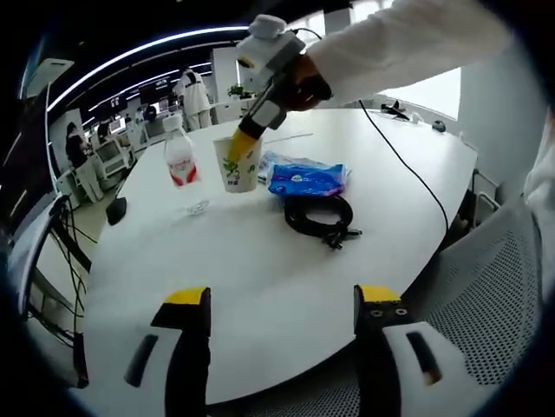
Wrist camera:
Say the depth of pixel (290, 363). 12.6cm
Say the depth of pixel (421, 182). 36.0cm
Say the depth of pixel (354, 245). 23.7cm
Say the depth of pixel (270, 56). 15.2cm
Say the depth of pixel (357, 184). 35.9cm
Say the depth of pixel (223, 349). 13.6cm
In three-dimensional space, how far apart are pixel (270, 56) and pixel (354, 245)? 26.3cm
